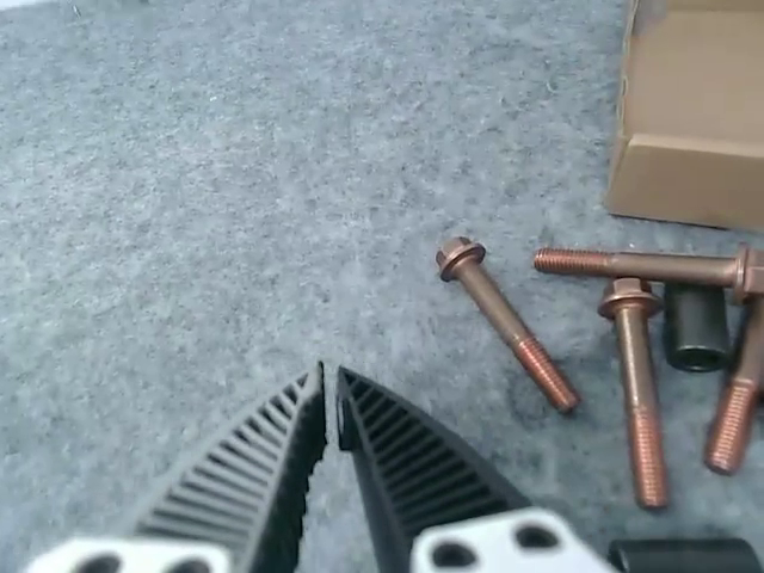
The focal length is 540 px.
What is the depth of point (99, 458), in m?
0.187
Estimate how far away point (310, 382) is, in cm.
11.9
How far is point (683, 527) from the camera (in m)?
0.159
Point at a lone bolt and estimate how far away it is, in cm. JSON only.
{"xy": [507, 321], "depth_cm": 18.0}
